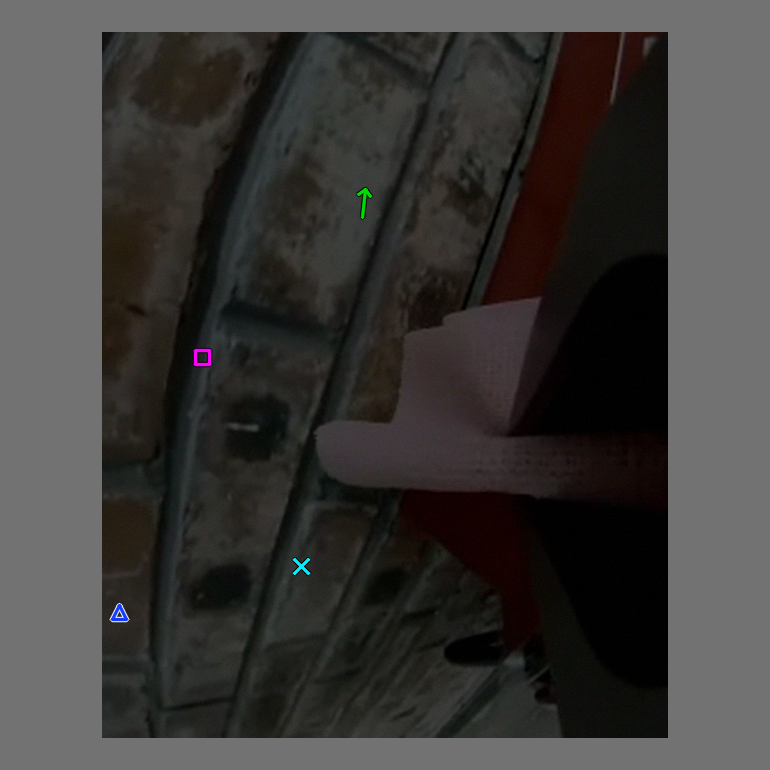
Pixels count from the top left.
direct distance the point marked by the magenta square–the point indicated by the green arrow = 8.9 cm
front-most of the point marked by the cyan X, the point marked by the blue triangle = The point marked by the blue triangle
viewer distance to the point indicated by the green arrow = 13.1 cm
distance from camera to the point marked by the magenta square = 11.4 cm
